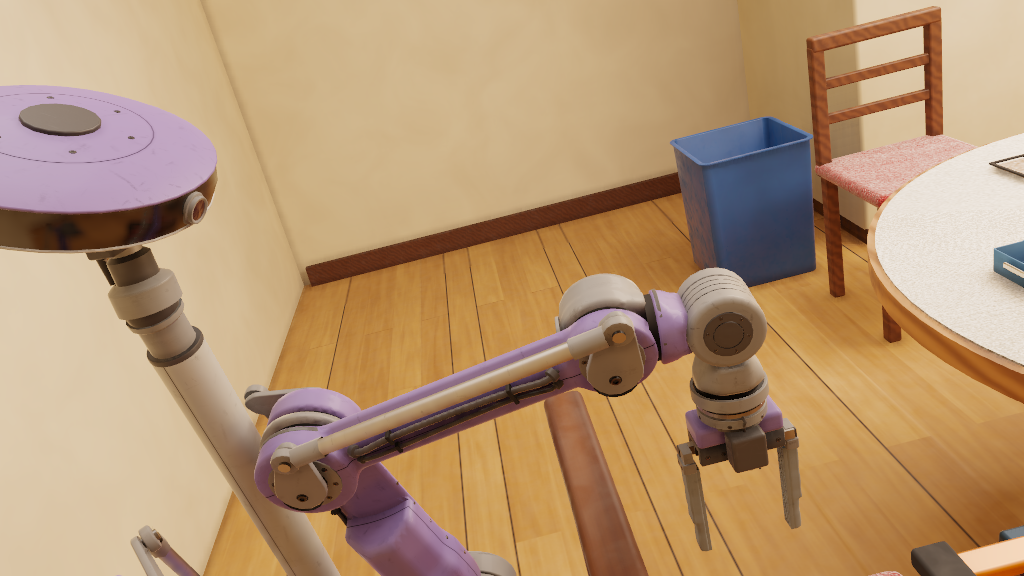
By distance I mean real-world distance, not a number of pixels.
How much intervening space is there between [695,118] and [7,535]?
3.644 m

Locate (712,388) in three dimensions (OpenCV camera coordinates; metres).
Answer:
(0.176, 0.088, 0.708)

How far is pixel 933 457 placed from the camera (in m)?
2.117

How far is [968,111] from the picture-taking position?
3135mm

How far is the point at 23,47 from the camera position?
6.932 ft

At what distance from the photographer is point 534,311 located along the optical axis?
3473mm

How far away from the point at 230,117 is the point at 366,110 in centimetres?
66.4

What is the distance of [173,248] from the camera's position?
2763 mm

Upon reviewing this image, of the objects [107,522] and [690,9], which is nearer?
[107,522]

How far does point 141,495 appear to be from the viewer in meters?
2.131

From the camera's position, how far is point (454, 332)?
3.465m

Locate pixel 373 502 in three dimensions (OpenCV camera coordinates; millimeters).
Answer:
(-149, 231, 871)

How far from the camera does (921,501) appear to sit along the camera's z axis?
1.988m

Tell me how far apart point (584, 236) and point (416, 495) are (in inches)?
79.14

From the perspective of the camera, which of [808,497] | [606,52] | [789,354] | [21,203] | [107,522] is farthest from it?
[606,52]

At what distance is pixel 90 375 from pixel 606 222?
2778 millimetres

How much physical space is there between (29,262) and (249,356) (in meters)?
1.404

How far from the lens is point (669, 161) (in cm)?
438.9

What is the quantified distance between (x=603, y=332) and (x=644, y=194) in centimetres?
385.9

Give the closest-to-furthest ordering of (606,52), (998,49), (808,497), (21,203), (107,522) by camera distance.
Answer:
(21,203) → (107,522) → (808,497) → (998,49) → (606,52)

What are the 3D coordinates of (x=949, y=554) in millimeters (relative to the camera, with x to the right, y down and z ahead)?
(451, 275, 832)

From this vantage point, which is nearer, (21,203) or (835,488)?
(21,203)

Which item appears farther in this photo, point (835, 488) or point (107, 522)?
point (835, 488)
